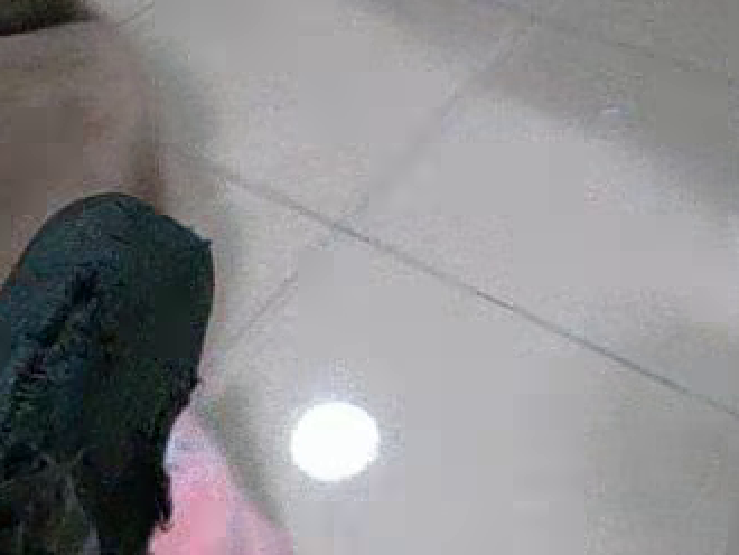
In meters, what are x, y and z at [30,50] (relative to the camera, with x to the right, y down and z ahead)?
(-0.294, -0.198, 0.800)

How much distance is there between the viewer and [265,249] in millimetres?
1090

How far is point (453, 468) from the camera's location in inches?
35.45

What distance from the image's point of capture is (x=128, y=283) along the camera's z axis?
2.97 inches

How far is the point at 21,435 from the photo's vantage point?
0.217 ft

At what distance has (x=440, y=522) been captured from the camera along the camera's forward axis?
870 millimetres

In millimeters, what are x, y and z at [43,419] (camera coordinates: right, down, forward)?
(-23, 10, 68)

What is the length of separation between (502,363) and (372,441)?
6.31 inches

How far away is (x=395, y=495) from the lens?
887 mm

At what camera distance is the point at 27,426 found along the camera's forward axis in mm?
67

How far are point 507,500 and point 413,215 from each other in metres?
0.374

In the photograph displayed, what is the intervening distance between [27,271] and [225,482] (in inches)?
26.48

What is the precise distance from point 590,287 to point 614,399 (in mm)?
144

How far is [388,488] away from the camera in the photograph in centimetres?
89.2

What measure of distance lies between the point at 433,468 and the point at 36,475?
0.855 m

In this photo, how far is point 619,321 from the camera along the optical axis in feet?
3.270

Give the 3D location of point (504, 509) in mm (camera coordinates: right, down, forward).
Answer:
(127, 214, 875)
